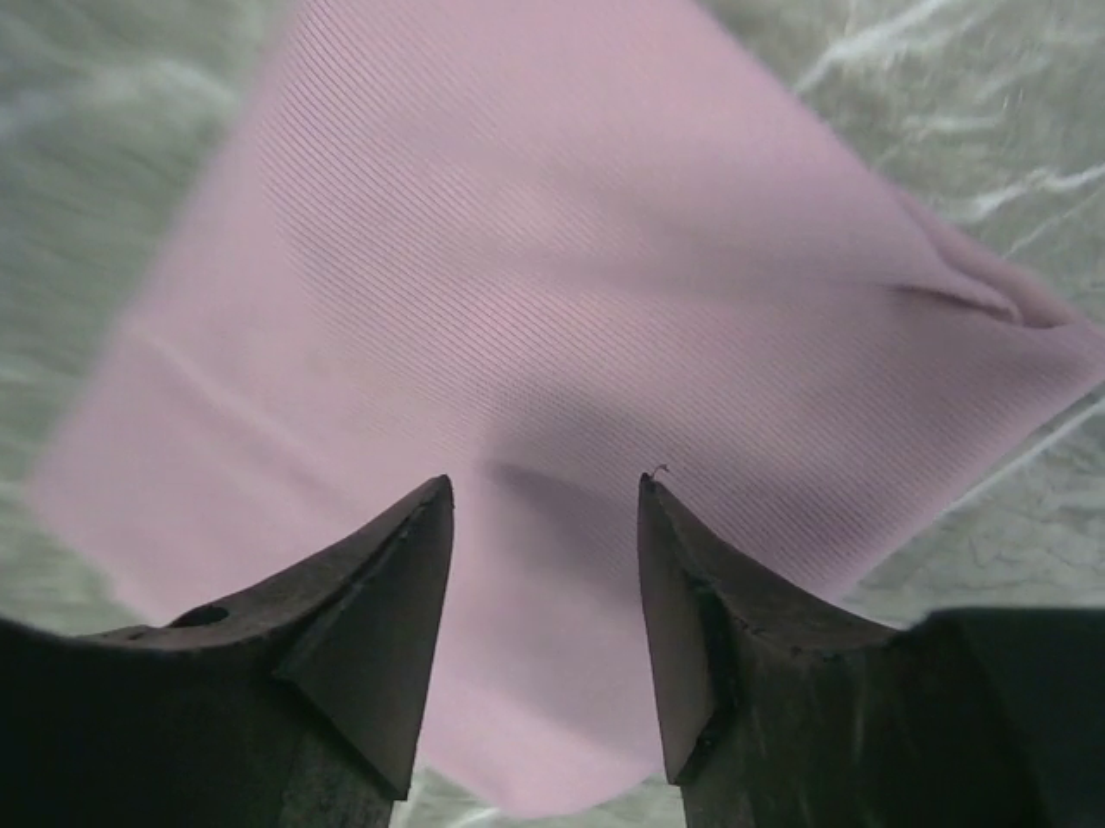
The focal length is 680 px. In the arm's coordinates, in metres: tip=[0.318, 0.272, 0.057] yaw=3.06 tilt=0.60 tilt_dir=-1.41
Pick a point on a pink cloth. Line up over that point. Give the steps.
Pink cloth: at (539, 250)
Spot straight below the gripper: (550, 478)
Error right in the picture: about 0.000 m
Error up in the picture: about 0.051 m
Picture right, in the arm's axes = (cos(yaw), sin(yaw)) = (cos(3.06), sin(3.06)) = (-0.997, 0.082)
Picture up, in the arm's axes = (-sin(yaw), cos(yaw)) = (-0.082, -0.997)
Move = error right * picture right + error up * picture up = 0.000 * (-0.997, 0.082) + 0.051 * (-0.082, -0.997) = (-0.004, -0.051) m
Goal = tip + move = (0.318, 0.272) + (-0.004, -0.051) = (0.314, 0.221) m
Distance to move = sqrt((-0.004)^2 + (-0.051)^2) = 0.051 m
Lined up before the move (within 0.02 m)? 0.051 >= 0.02, so no
